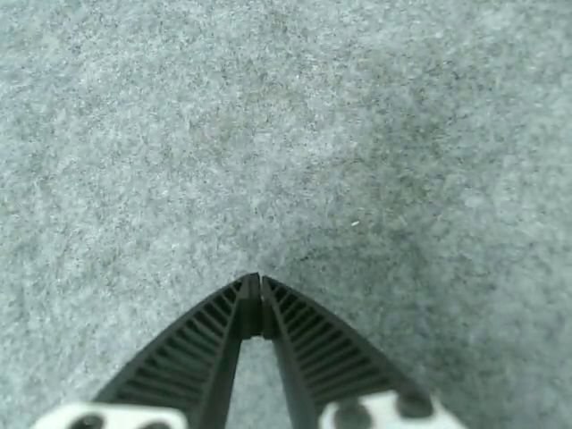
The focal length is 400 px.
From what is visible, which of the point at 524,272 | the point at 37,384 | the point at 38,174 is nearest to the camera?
the point at 524,272

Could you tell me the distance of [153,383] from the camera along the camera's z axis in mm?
83

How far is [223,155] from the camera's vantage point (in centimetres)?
17.8

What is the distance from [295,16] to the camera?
0.191 m

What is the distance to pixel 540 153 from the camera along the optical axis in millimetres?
154

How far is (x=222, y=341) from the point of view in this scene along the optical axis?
0.098 metres

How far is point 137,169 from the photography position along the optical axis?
7.23 inches

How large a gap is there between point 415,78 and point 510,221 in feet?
0.229

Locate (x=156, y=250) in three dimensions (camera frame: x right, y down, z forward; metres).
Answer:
(-0.054, 0.015, 0.171)

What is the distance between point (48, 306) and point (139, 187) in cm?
6.3

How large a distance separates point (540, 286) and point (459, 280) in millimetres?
26

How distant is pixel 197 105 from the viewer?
0.187 metres

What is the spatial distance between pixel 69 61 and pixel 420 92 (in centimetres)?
17.5

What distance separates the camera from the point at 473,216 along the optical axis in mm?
152

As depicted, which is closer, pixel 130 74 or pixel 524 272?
pixel 524 272

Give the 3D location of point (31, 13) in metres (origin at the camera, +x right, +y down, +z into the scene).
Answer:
(-0.140, -0.111, 0.222)

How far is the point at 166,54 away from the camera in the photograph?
0.652 ft

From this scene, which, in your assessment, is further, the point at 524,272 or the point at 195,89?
the point at 195,89

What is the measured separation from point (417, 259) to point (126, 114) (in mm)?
147

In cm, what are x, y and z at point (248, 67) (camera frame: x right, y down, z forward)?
(-1.7, -6.8, 18.8)

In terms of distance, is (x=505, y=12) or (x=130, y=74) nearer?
(x=505, y=12)

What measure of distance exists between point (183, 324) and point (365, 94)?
0.400 ft

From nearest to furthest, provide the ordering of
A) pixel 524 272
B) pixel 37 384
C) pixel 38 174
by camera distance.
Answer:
pixel 524 272 < pixel 37 384 < pixel 38 174
